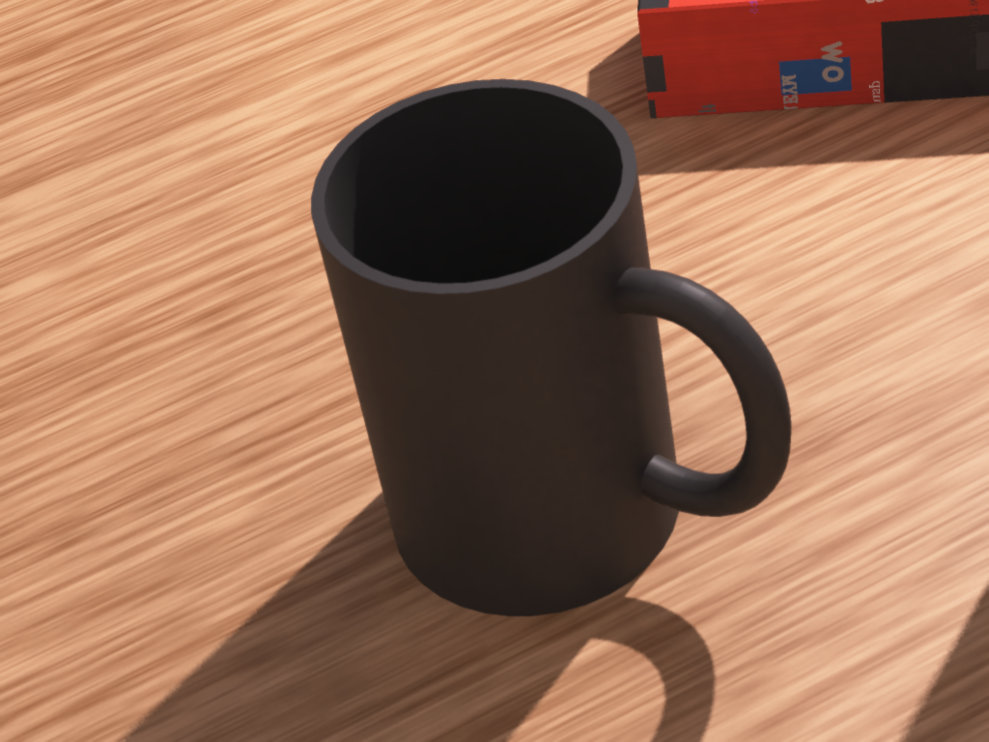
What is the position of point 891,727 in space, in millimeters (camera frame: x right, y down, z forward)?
(87, 78, 532)

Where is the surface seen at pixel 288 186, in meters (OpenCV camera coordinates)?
(-0.059, -0.053, 0.696)

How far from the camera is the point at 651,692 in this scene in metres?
0.548

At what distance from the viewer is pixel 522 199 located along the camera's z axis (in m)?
0.568

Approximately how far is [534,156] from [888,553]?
0.405ft

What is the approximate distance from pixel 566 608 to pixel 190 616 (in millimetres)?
91

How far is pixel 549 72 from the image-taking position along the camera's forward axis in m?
0.717

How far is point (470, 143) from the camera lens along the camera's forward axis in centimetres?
55.7

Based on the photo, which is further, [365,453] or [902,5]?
[902,5]

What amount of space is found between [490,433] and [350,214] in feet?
0.199

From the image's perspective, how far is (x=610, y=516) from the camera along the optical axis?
1.819 feet

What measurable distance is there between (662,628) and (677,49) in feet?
0.617

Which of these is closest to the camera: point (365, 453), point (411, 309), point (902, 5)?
point (411, 309)

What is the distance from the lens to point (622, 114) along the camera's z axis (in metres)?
0.698

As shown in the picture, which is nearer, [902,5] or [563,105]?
[563,105]

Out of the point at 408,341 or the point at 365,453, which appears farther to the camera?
the point at 365,453

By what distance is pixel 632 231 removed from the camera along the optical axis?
51.6 centimetres

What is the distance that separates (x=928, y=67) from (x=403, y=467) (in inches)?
8.51

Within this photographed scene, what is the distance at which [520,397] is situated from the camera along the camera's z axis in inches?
20.46

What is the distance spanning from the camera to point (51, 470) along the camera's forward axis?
627 millimetres

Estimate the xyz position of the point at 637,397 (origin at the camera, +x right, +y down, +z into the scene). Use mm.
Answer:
(32, 6, 542)

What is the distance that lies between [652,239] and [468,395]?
5.99 inches

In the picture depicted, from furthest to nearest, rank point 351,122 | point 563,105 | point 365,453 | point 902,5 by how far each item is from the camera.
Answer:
point 351,122
point 902,5
point 365,453
point 563,105
